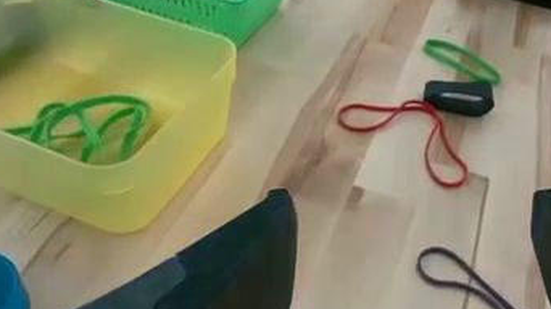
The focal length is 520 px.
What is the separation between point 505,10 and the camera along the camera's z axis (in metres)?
0.504

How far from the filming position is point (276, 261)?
0.297 feet

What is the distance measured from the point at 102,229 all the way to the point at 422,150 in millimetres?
212

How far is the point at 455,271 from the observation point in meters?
0.298

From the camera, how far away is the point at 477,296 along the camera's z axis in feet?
0.938

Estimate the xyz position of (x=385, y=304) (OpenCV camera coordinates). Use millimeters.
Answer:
(61, 83, 285)

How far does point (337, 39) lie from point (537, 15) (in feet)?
0.740

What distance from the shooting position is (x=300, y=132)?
37.8cm

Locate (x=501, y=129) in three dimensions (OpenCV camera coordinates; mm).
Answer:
(176, -19, 382)

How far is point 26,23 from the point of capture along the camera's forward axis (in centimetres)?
40.6

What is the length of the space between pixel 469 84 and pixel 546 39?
149 mm

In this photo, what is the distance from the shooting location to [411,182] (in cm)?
34.4

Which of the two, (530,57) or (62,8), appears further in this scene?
(530,57)

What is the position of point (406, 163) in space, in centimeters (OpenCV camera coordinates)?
(9.2, 0.6, 35.7)

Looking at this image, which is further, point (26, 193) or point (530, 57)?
point (530, 57)

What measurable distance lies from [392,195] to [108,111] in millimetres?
203

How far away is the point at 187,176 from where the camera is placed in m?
0.343

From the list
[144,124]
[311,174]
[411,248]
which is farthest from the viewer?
[144,124]

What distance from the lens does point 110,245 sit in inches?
12.36

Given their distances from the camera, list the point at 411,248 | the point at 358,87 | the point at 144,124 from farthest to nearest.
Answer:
the point at 358,87 > the point at 144,124 > the point at 411,248

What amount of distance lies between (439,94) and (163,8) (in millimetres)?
230

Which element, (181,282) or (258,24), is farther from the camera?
(258,24)

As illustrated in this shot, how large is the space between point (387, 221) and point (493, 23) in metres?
0.281
